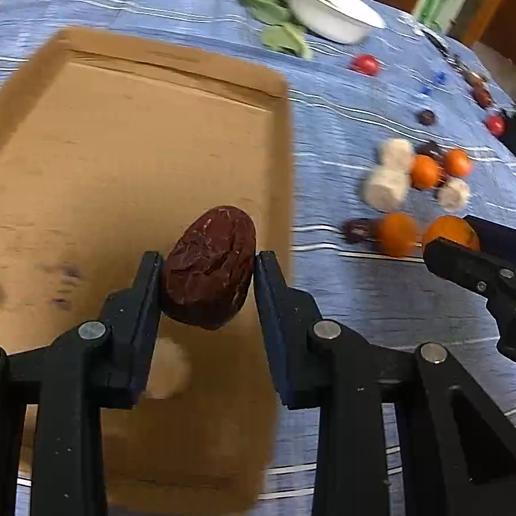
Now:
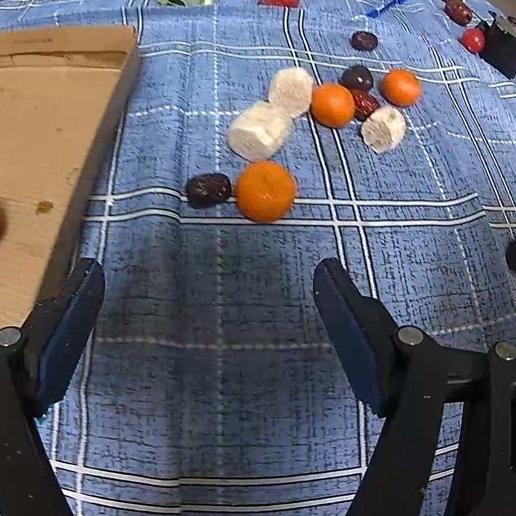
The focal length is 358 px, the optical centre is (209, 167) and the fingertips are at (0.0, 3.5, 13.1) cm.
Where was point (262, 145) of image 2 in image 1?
[394, 200]
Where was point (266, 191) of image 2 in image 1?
[405, 235]
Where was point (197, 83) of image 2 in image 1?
[322, 135]
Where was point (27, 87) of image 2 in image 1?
[157, 101]
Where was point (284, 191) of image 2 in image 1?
[413, 236]
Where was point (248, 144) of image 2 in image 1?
[383, 197]
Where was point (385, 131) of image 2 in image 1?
[458, 197]
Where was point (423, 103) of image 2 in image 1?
[469, 176]
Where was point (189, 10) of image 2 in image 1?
[299, 61]
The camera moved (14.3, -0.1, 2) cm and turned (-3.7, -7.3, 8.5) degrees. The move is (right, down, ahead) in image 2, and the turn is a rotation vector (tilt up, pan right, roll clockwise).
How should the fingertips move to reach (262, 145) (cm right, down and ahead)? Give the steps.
In image 1: (394, 200)
Lens distortion: too large to triangulate
Estimated depth ≈ 21.0 cm
Right of the camera = (x − centre x) × depth ÷ focal length = (262 − 209) × 21.0 ÷ 358 = 3.1 cm
Down from the camera = (y − centre y) × depth ÷ focal length = (145 − 167) × 21.0 ÷ 358 = -1.3 cm
Offset = (right, down, depth) − fingertips = (3.1, -1.3, 21.0) − (0.0, 3.5, 13.1) = (3.1, -4.8, 7.9) cm
Between the fingers? no
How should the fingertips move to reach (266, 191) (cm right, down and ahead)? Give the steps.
In image 1: (405, 235)
Lens distortion: too large to triangulate
Estimated depth ≈ 18.4 cm
Right of the camera = (x − centre x) × depth ÷ focal length = (266 − 209) × 18.4 ÷ 358 = 2.9 cm
Down from the camera = (y − centre y) × depth ÷ focal length = (191 − 167) × 18.4 ÷ 358 = 1.2 cm
Offset = (right, down, depth) − fingertips = (2.9, 1.2, 18.4) − (0.0, 3.5, 13.1) = (2.9, -2.3, 5.3) cm
Between the fingers? no
